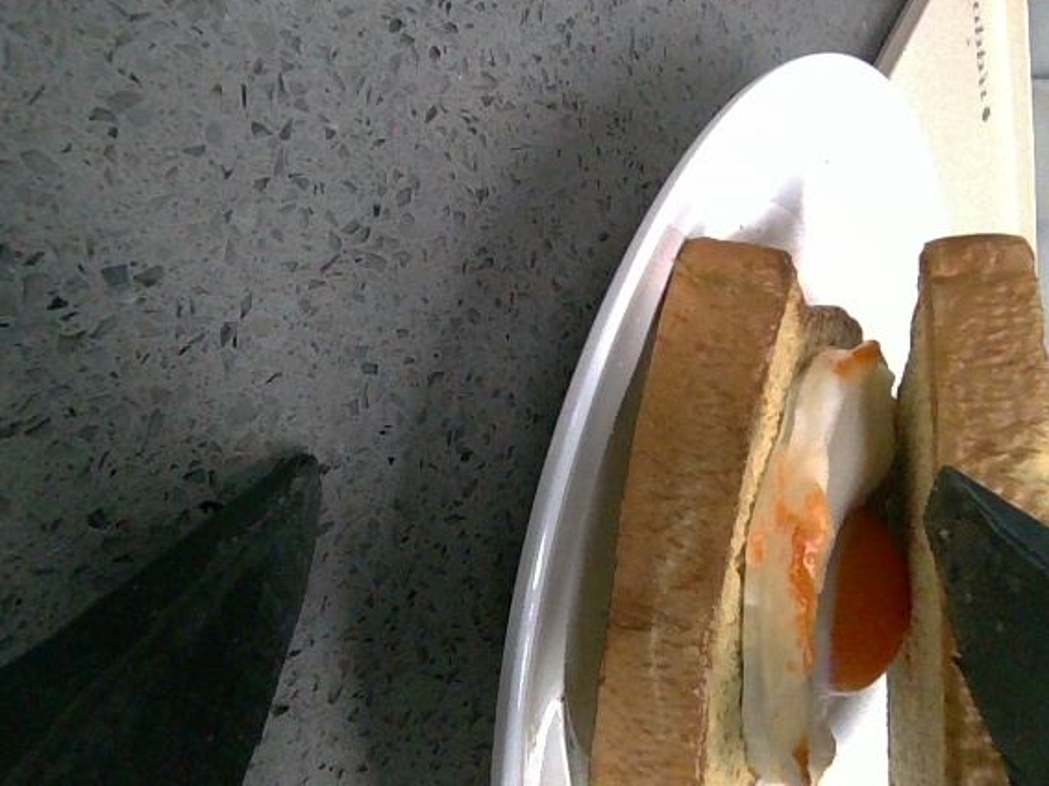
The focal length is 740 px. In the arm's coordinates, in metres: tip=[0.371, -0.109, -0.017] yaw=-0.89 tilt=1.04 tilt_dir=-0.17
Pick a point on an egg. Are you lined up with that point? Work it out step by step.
Egg: pixel (826, 529)
Where the gripper would land if lowered straight down: (458, 472)
Gap right in the picture ~ 0.044 m
Gap up in the picture ~ -0.010 m
Picture right, in the arm's axes = (cos(yaw), sin(yaw)) = (cos(-0.89), sin(-0.89)) = (0.629, -0.777)
Picture up, in the arm's axes = (-sin(yaw), cos(yaw)) = (0.777, 0.629)
Move = gap right * picture right + gap up * picture up = 0.044 * (0.629, -0.777) + (-0.010) * (0.777, 0.629) = (0.020, -0.040) m
Goal = tip + move = (0.371, -0.109) + (0.020, -0.040) = (0.391, -0.149) m
Length of the move = sqrt(0.020**2 + (-0.040)**2) = 0.045 m
Lined up (within 0.02 m)? 0.045 >= 0.02, so no
